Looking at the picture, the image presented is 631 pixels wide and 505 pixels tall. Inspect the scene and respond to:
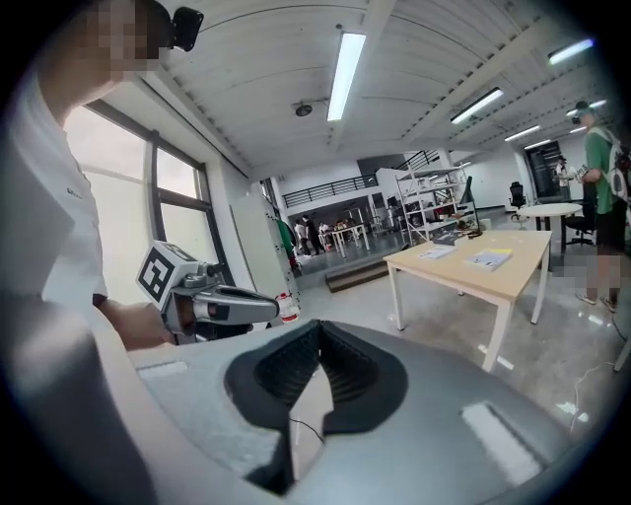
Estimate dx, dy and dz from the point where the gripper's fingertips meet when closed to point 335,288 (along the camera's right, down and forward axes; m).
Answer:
(0.309, 0.695, 2.492)

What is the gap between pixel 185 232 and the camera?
134.3 centimetres

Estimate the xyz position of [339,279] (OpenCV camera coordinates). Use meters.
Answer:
(0.400, 0.634, 2.808)

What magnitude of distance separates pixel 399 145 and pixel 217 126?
3.690 metres

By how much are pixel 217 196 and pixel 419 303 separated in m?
2.859

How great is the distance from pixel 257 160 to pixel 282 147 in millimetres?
567

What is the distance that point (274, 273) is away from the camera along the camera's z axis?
5.971 feet

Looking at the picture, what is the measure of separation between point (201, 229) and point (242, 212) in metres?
0.573

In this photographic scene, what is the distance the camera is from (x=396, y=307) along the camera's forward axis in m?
1.196

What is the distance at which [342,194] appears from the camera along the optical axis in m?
4.457

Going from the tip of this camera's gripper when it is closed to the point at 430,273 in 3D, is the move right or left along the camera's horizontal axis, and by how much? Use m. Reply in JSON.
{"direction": "right", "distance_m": 0.611}

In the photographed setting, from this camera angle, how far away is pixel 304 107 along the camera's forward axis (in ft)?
4.065

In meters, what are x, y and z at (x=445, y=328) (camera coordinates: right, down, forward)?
(1.131, 0.739, 1.005)

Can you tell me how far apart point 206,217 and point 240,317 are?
2.090 m

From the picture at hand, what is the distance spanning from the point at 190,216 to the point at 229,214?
1.556 feet

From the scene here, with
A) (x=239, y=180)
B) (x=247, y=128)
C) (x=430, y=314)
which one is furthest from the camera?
(x=239, y=180)

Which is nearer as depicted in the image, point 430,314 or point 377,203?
point 430,314

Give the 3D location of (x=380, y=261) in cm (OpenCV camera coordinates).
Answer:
(124.8, 31.4, 291.6)

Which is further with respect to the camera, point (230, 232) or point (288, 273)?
point (288, 273)

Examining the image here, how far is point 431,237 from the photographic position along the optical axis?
2.771 meters

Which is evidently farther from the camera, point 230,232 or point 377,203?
point 377,203

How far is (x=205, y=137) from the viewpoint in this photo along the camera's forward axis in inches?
51.82

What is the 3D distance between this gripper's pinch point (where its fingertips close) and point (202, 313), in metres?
0.131

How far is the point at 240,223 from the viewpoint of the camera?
1.754m

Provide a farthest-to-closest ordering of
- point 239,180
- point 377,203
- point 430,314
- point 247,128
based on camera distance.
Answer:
1. point 377,203
2. point 239,180
3. point 247,128
4. point 430,314

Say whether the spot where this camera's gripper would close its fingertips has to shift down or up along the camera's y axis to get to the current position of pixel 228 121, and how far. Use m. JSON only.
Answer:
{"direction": "up", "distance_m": 1.654}

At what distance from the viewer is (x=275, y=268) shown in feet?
5.955
